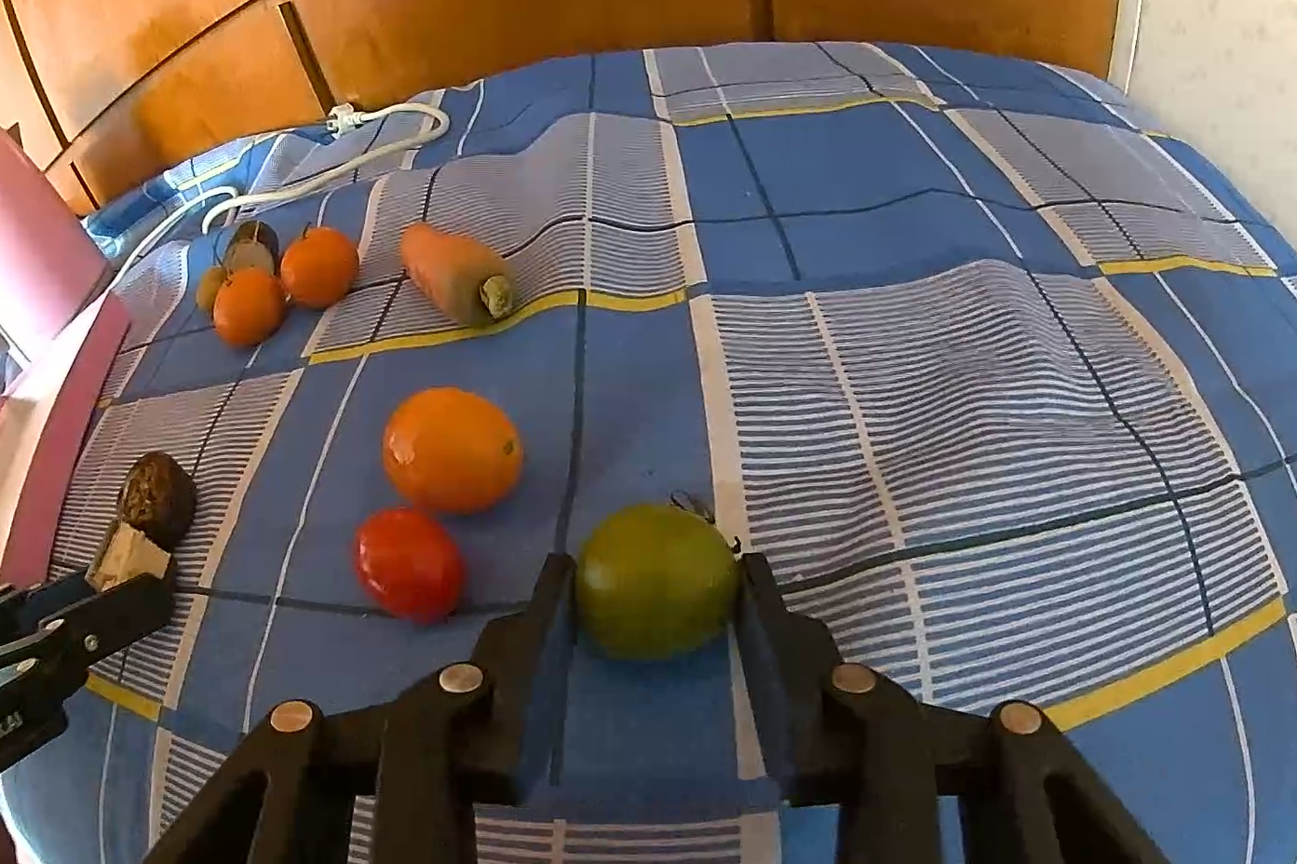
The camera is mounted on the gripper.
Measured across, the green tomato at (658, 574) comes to 3.2 centimeters.
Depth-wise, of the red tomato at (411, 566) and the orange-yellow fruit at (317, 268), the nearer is the red tomato.
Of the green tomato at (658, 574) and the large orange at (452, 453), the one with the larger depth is the large orange.
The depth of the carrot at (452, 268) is 19.1 centimeters.
